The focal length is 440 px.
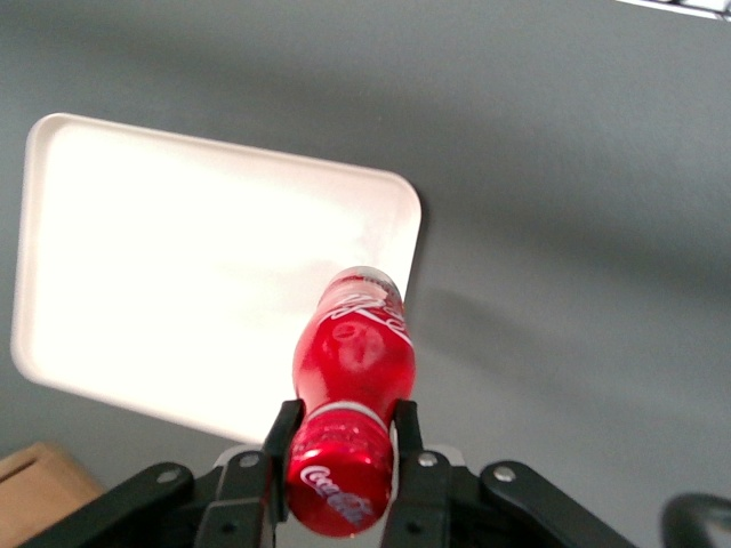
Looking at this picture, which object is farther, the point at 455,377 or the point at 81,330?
the point at 81,330

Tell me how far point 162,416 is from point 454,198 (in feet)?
1.115

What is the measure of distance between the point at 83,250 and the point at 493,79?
39.7 centimetres

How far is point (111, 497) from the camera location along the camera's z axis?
0.313 ft

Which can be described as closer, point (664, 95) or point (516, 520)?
point (516, 520)

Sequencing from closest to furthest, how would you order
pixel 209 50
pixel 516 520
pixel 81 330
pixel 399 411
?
pixel 516 520 < pixel 399 411 < pixel 209 50 < pixel 81 330

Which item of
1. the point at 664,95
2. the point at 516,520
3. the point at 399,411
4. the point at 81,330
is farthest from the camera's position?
the point at 81,330

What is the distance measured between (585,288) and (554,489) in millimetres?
293

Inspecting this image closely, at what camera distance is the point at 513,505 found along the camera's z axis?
0.092 metres

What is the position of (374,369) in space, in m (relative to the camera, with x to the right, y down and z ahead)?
(0.001, 0.030, 0.140)

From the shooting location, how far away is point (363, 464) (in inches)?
3.94

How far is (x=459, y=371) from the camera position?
377mm

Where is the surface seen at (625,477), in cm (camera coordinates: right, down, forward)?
(21.5, 17.1, 36.7)

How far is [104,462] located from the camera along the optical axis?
1.440 ft

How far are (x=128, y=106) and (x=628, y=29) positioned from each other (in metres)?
0.418

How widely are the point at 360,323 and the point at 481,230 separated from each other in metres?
0.231

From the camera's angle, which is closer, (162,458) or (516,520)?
(516,520)

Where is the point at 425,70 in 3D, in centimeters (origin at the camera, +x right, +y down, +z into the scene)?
(4.4, -16.5, 35.2)

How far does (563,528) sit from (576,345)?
308 millimetres

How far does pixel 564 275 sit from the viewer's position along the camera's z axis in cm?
35.5

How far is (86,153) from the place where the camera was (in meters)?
0.401

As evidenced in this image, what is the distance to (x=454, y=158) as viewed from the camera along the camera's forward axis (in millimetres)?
357

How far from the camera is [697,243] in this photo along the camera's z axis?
0.339 metres
